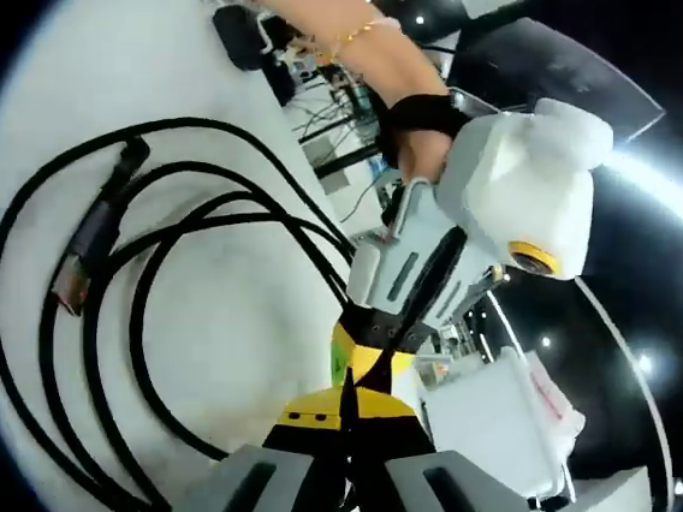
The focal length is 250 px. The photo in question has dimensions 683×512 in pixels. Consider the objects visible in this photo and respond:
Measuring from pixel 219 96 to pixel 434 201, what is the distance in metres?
0.172

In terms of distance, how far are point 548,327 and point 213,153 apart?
4643 mm

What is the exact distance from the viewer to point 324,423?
7.2 centimetres

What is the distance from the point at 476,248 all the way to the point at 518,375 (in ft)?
1.805

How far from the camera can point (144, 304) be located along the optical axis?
0.065 metres

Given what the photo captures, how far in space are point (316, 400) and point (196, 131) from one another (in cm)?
15.2

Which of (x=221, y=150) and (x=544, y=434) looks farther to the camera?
(x=544, y=434)

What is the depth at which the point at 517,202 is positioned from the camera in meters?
0.076

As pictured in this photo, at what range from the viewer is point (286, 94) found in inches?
50.11

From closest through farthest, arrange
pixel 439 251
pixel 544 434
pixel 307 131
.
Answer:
1. pixel 439 251
2. pixel 544 434
3. pixel 307 131

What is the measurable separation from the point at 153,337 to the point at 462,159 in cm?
13.4

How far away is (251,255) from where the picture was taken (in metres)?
0.141

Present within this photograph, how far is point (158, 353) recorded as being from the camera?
63mm

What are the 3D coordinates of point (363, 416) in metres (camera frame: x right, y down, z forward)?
(0.007, 0.058, 0.078)

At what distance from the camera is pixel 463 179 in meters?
0.089

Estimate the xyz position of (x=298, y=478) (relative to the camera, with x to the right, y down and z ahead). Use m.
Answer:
(-0.011, 0.052, 0.042)

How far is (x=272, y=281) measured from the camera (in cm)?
15.2

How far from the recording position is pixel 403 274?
0.121 m

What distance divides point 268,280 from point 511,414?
598 mm

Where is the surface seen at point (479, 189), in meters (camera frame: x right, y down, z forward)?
(0.051, -0.026, 0.083)

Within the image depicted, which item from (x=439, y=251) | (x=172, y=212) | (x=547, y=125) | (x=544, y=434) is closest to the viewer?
(x=547, y=125)

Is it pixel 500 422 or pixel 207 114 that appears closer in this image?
pixel 207 114

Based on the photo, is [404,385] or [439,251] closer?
[439,251]
